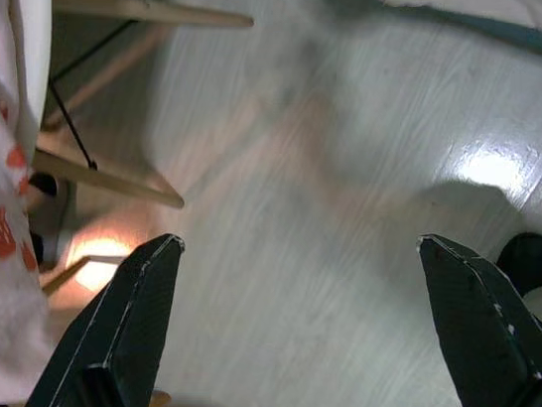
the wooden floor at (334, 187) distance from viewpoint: 68.9 cm
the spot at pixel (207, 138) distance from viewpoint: 75.1 cm
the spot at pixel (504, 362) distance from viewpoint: 7.3 cm
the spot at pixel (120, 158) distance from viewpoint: 85.4 cm
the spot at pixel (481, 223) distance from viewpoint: 61.9 cm
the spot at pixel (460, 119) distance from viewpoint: 60.3 cm
